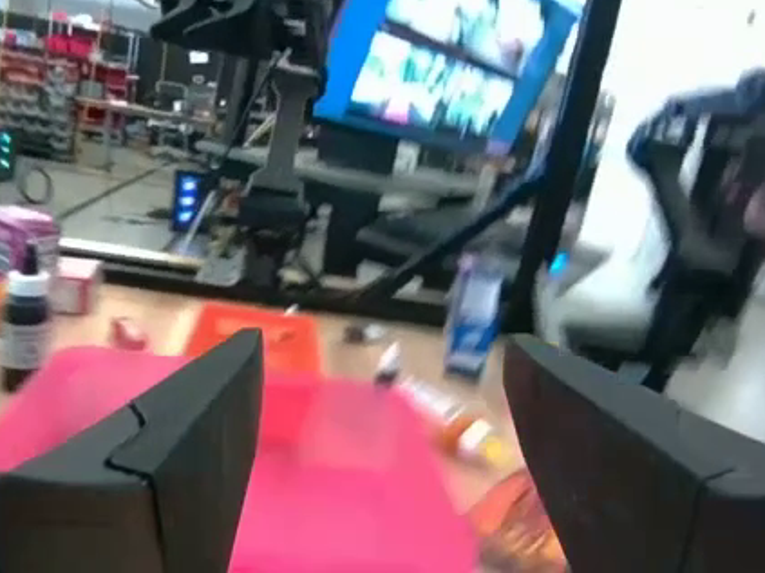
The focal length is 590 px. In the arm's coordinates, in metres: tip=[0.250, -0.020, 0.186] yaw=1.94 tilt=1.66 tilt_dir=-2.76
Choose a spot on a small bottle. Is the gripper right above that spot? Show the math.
Small bottle: pixel (24, 353)
Going straight down, the gripper lands: below the picture
Error right in the picture ≈ -0.202 m
Error up in the picture ≈ 0.285 m
Picture right, in the arm's axes = (cos(yaw), sin(yaw)) = (cos(1.94), sin(1.94)) = (-0.361, 0.933)
Picture up, in the arm's axes = (-sin(yaw), cos(yaw)) = (-0.933, -0.361)
Move = error right × picture right + error up × picture up = -0.202 × (-0.361, 0.933) + 0.285 × (-0.933, -0.361) = (-0.193, -0.291) m
Target = tip + move = (0.250, -0.020) + (-0.193, -0.291) = (0.057, -0.311) m
Length of the move = √((-0.193)² + (-0.291)²) = 0.349 m
Lined up (within 0.02 m)? 0.349 ≥ 0.02, so no
